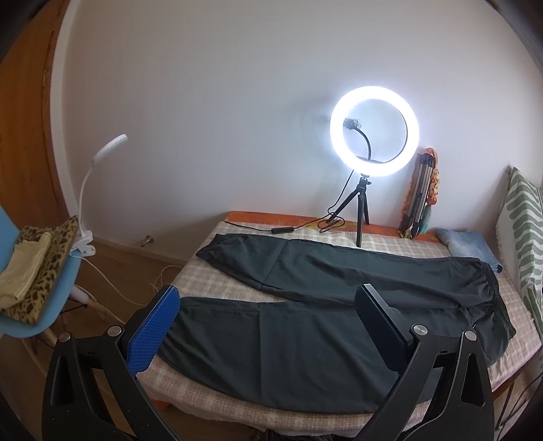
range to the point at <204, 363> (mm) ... 267
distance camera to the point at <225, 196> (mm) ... 736
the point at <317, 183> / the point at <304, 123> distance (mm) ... 194
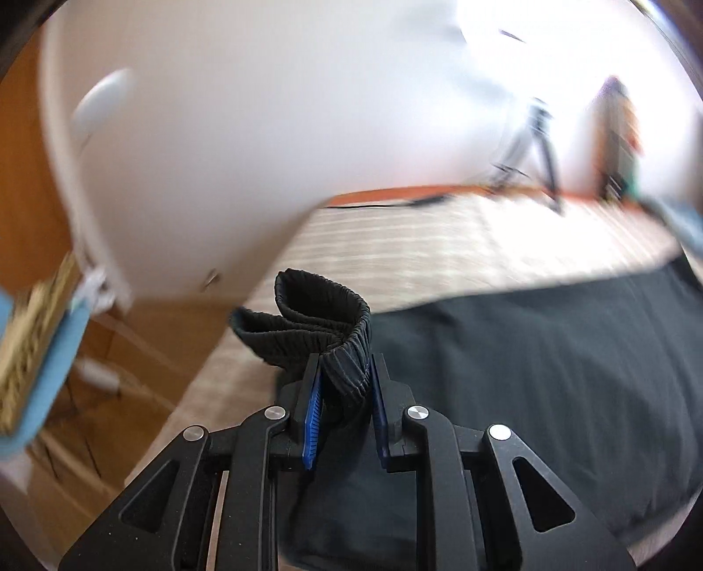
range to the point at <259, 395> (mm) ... 186
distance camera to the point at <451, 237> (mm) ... 325
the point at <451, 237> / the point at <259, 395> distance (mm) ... 284
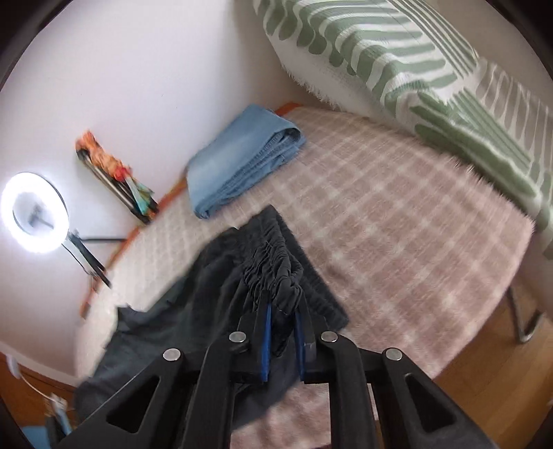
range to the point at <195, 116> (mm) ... 457
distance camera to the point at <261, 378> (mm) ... 61
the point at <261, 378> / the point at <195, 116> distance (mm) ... 579
